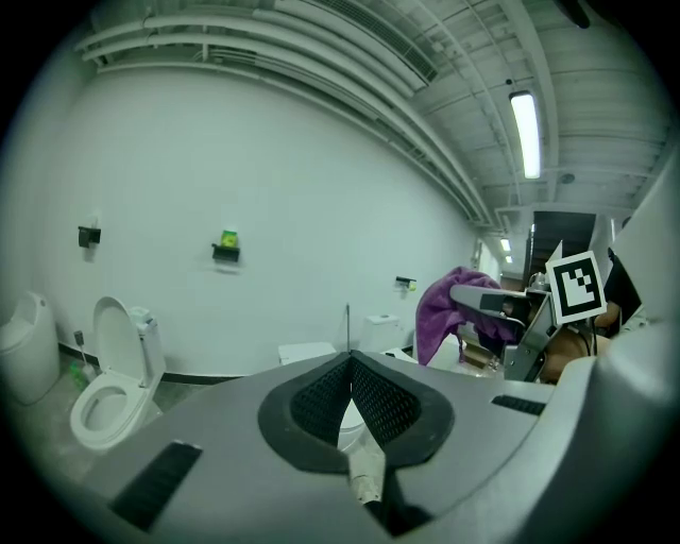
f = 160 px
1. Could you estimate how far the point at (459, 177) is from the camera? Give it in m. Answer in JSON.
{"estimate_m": 1.881}
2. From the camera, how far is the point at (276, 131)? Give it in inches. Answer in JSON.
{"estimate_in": 39.0}
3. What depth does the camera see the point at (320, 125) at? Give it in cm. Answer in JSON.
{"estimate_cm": 115.9}
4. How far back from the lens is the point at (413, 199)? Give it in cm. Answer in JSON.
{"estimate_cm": 192.6}
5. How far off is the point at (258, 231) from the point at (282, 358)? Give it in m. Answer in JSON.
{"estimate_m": 0.899}
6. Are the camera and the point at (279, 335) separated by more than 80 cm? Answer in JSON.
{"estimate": true}
